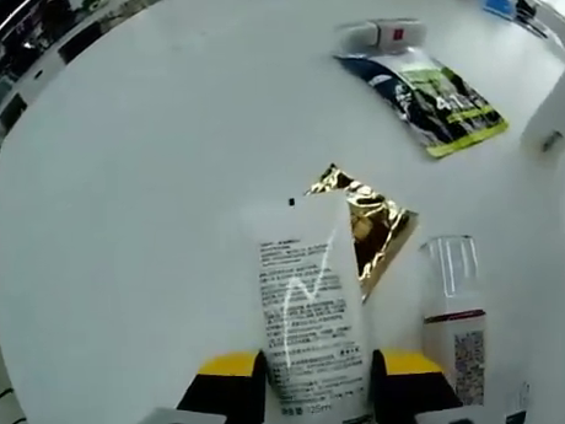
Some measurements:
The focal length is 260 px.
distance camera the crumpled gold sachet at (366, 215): 5.7 in.
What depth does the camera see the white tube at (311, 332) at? 3.9 in.
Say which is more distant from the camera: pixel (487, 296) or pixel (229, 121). Pixel (229, 121).
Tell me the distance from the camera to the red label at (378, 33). 8.7 in.
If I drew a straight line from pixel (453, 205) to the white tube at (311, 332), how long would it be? 4.8 in.
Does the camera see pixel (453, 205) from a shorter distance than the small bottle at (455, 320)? No.
